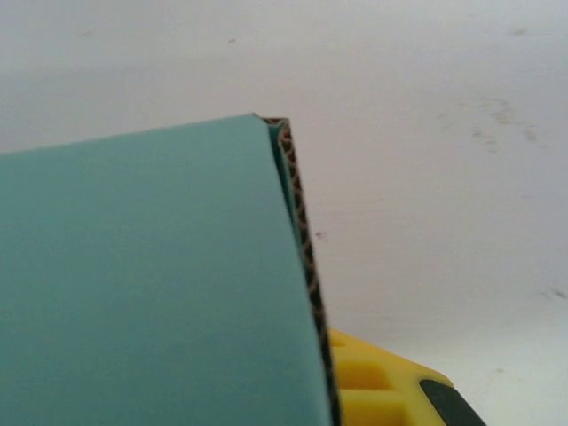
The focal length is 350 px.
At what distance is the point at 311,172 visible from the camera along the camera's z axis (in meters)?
0.141

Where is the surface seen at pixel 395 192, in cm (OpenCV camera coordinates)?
(4.5, -0.8, 14.2)

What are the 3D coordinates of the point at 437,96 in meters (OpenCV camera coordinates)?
(0.067, -0.051, 0.152)

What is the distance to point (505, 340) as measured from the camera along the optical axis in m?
0.134

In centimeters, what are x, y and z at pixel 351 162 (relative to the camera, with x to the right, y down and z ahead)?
(2.7, -2.1, 14.3)

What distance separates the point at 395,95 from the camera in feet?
0.494

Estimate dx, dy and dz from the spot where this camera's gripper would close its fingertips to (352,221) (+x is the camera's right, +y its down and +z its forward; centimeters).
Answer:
(2.6, -3.2, 4.5)

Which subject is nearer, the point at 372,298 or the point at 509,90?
the point at 372,298

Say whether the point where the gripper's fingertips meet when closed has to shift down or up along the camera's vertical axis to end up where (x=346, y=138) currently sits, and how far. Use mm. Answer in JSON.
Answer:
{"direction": "up", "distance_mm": 67}

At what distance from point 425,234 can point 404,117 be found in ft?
0.167

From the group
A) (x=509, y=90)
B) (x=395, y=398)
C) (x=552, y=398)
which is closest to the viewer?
(x=395, y=398)

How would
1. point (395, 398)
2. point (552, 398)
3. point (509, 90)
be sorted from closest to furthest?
1. point (395, 398)
2. point (552, 398)
3. point (509, 90)

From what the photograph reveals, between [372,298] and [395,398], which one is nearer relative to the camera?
[395,398]

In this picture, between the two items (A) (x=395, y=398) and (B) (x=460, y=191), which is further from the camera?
(B) (x=460, y=191)

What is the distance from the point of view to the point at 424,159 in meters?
0.146

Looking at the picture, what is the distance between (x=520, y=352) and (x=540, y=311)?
0.018 m

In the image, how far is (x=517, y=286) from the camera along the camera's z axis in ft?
0.455

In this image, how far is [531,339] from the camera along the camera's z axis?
0.442 ft

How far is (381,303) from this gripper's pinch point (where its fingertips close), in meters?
0.054

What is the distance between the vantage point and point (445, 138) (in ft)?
0.487

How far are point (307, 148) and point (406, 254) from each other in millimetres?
58

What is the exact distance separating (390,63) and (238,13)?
71 millimetres

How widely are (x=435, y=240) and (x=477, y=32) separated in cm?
10.2

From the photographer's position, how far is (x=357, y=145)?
5.71 inches

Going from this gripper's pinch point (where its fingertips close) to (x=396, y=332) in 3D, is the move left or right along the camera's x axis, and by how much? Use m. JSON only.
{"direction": "right", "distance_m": 0.041}

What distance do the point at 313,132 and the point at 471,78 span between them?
7.8 centimetres

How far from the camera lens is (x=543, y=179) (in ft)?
0.486
